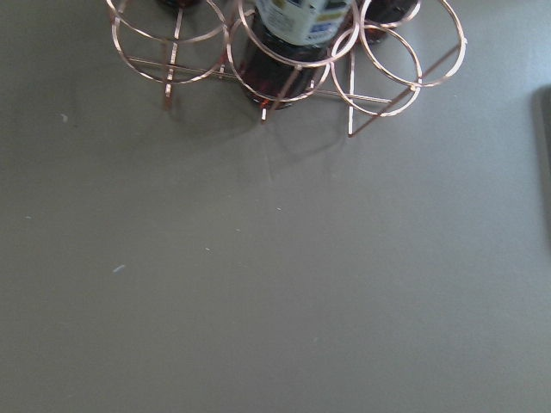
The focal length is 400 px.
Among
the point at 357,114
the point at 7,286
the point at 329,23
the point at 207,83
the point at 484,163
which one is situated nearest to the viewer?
the point at 329,23

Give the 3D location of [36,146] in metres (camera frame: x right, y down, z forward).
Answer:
(-0.199, -0.052, 0.332)

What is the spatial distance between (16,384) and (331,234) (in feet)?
0.932

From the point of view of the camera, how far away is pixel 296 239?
14.66 inches

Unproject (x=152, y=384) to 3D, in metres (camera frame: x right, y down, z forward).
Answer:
(-0.100, 0.142, 0.324)

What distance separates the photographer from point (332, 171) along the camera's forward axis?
0.392 m

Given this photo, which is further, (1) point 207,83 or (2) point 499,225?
(2) point 499,225

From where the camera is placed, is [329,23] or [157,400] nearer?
[329,23]

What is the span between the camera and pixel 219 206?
360 millimetres

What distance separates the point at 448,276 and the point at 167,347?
0.912 ft

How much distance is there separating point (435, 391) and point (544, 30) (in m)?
0.449

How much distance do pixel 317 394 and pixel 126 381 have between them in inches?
6.37

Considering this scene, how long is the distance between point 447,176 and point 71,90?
0.372m

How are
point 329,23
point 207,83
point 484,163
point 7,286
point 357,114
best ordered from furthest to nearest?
point 484,163 > point 357,114 > point 207,83 > point 7,286 > point 329,23

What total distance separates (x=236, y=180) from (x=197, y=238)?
64 mm

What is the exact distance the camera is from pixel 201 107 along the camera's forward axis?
14.59 inches

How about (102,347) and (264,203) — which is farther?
(264,203)

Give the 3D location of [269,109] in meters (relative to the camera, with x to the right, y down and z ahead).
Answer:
(-0.007, -0.095, 0.382)

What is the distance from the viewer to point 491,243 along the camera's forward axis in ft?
1.391

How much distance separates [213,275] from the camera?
34.9cm

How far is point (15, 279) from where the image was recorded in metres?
0.313

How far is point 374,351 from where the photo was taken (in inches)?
14.73

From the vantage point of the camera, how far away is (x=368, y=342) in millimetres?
374
